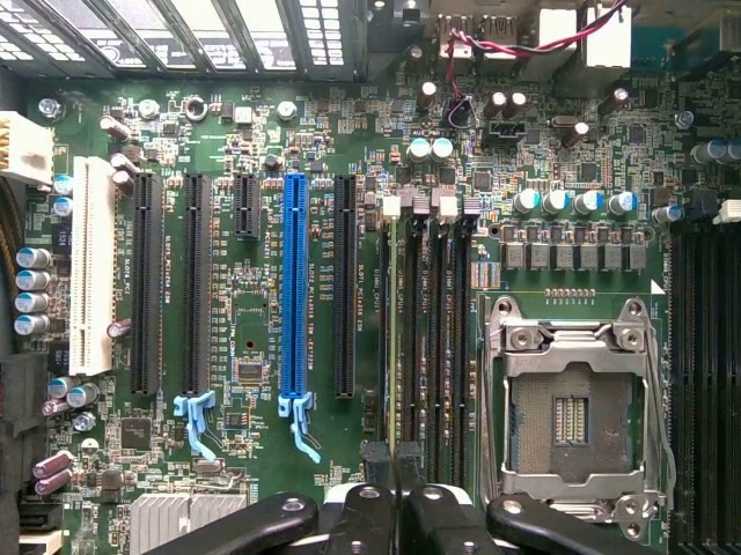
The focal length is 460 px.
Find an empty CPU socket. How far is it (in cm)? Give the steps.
Position in the image: (574, 405)
Endpoints: (569, 321), (579, 501)
Span in pixels = √((579 - 569)² + (501 - 321)²) = 180 px
Actual span ≈ 7.5 cm
Depth = focal length · actual span / span in pixels = 460 · 7.5 / 180 = 19.2 cm
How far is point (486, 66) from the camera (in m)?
0.187
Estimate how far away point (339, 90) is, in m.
0.195
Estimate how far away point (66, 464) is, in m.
0.188
